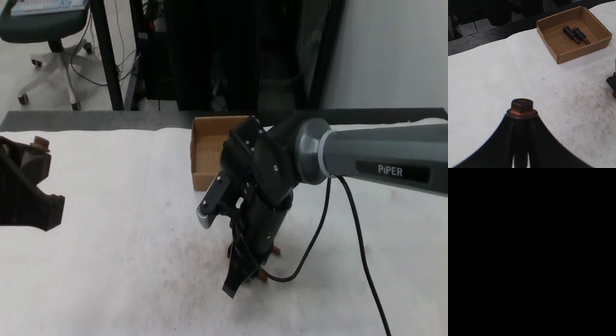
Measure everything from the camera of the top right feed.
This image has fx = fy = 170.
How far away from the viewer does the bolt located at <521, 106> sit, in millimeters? 108 millimeters
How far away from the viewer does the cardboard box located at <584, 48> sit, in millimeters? 451 millimeters
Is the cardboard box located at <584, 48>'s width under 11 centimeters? no
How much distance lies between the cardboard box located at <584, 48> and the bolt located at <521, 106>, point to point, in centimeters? 39.3 centimeters
